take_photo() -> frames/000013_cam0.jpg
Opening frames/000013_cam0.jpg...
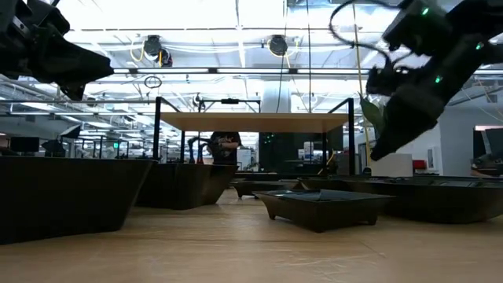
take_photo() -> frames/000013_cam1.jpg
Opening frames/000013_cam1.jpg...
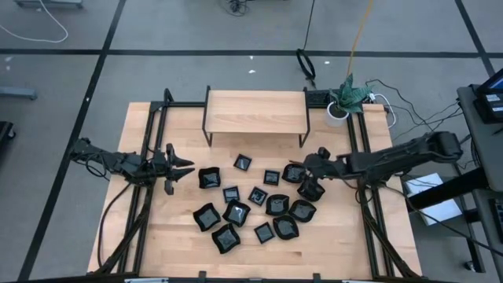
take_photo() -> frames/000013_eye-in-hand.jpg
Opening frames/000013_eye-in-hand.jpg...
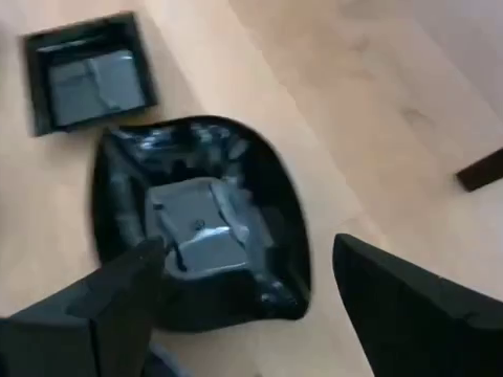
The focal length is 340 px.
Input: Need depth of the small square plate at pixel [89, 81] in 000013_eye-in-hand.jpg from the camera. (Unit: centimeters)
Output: 18.7 centimetres.
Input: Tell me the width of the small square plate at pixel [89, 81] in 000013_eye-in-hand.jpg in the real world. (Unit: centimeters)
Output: 6.4 centimetres.
